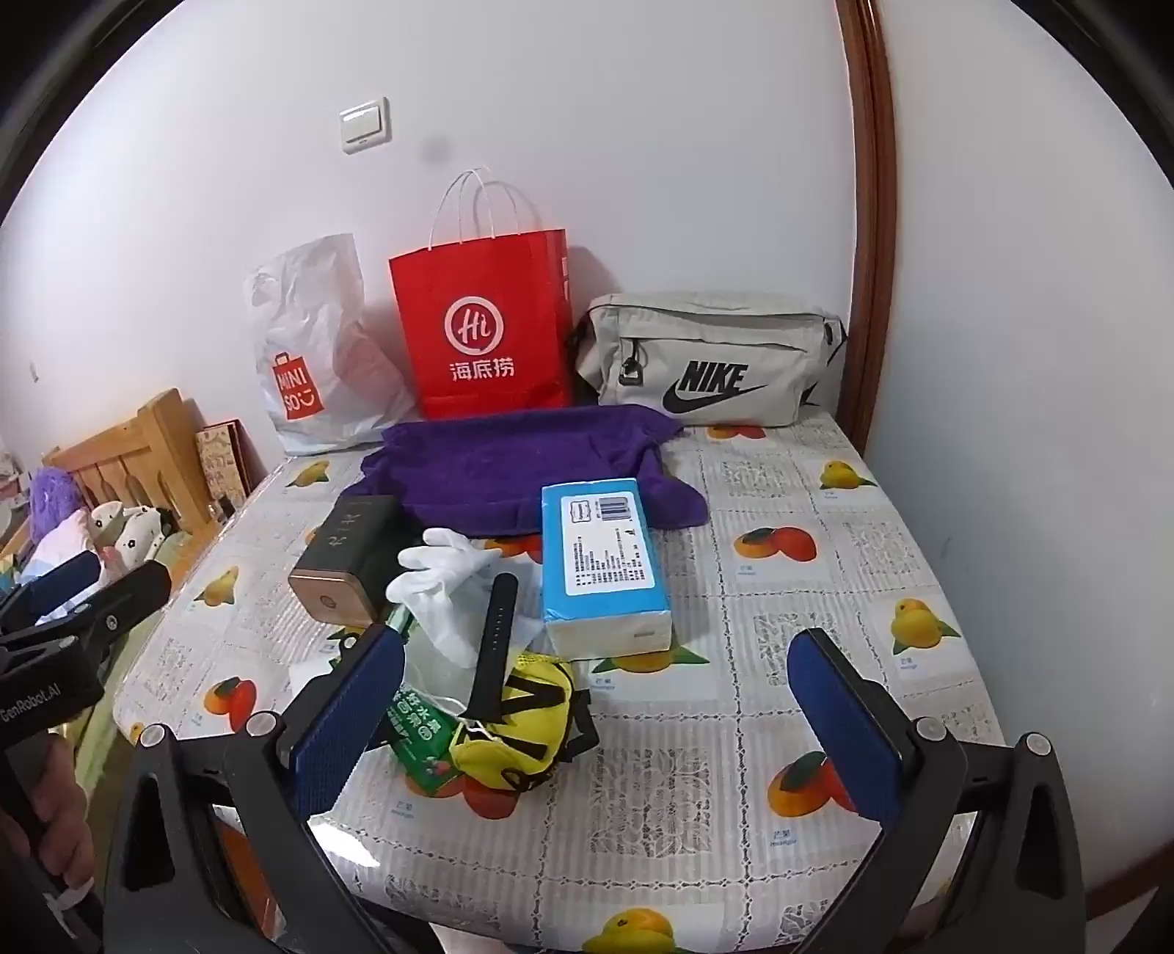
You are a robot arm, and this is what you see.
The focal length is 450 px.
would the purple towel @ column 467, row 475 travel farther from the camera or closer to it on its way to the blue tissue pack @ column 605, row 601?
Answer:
Closer
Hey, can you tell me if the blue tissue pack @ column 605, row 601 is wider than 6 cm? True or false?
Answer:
True
